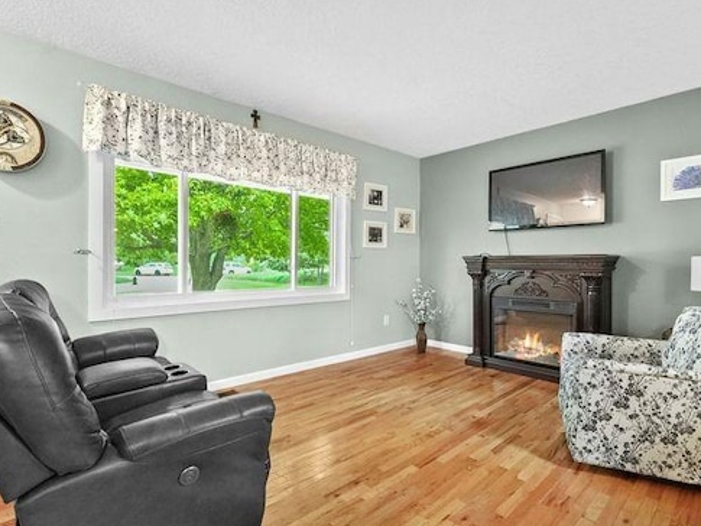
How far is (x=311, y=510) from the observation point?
1760 millimetres

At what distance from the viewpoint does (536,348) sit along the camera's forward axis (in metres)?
3.92

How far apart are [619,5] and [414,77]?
1339mm

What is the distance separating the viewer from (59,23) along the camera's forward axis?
247 centimetres

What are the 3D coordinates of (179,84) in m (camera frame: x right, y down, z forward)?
(-1.37, -1.44, 3.23)

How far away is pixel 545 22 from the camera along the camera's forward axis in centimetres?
232

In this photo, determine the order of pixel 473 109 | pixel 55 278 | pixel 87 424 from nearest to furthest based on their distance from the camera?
pixel 87 424 < pixel 55 278 < pixel 473 109

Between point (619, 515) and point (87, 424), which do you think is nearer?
point (87, 424)

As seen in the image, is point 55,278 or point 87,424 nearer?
point 87,424

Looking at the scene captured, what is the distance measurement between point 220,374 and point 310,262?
1445mm

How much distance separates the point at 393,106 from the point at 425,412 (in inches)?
104

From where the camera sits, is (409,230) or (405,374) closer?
(405,374)

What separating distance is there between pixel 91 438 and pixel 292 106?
10.3 feet

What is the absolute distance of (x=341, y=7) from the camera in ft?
7.36

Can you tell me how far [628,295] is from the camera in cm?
347

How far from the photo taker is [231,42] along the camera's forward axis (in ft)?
8.60

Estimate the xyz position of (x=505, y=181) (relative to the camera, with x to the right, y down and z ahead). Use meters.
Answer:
(1.72, -0.90, 4.30)

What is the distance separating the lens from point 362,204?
4.57 metres

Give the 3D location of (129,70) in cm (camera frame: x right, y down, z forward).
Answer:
(-166, -145, 302)

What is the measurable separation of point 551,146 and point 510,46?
1.75m

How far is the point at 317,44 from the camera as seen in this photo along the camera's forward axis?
2609 millimetres

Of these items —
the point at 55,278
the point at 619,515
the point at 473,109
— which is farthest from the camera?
the point at 473,109

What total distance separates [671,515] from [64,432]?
7.81 ft
